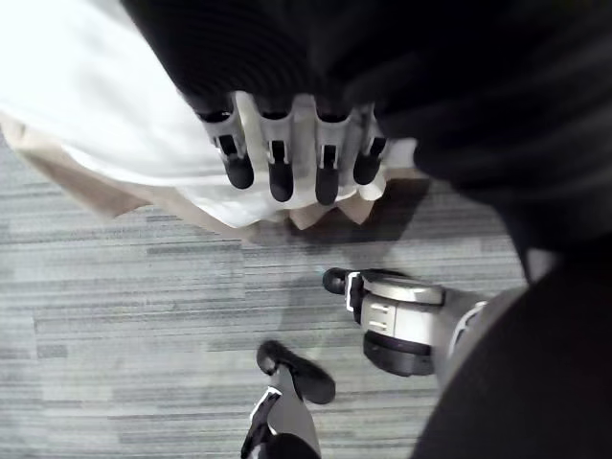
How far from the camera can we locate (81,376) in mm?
623

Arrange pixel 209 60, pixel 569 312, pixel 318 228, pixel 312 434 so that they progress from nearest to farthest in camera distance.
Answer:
pixel 209 60 → pixel 569 312 → pixel 312 434 → pixel 318 228

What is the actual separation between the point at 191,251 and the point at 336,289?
1.023 feet

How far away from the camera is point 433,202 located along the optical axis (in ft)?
1.93

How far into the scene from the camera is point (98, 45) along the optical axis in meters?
0.10

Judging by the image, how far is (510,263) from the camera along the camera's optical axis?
1.885 ft

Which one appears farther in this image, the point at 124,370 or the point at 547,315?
the point at 124,370

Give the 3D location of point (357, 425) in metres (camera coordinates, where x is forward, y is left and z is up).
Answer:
(0.590, -0.108, -0.408)

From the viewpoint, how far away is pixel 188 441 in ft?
2.01

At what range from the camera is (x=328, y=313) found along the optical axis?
1.956 ft

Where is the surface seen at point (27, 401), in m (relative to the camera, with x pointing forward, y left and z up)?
(0.629, 0.603, -0.373)

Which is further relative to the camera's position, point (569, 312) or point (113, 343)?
point (113, 343)

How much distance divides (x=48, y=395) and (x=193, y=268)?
0.42 m

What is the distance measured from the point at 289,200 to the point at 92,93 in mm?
94

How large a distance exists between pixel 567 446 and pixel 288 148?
12.3 centimetres

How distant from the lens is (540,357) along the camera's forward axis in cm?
8.9

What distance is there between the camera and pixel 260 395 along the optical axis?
603mm
